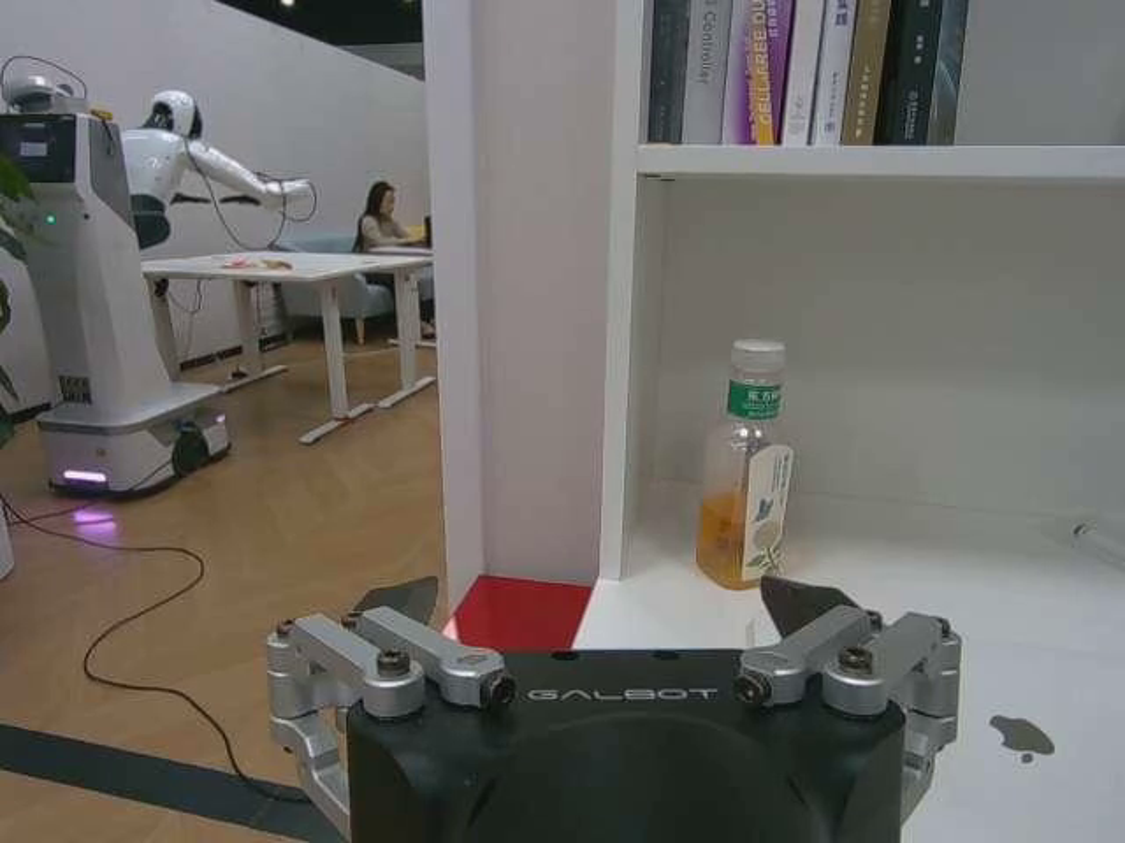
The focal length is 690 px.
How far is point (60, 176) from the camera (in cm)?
213.6
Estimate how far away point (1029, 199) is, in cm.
63.1
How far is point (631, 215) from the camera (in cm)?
48.8
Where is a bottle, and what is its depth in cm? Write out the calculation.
Pixel: (747, 469)
Edges: (734, 589), (762, 341)
Span in the image = √((762 - 734)² + (589 - 341)²) = 250 px
Physical span ≈ 20.4 cm
Distance from the camera = focal length × physical span / span in the image = 690 × 20.4 / 250 = 56.3 cm
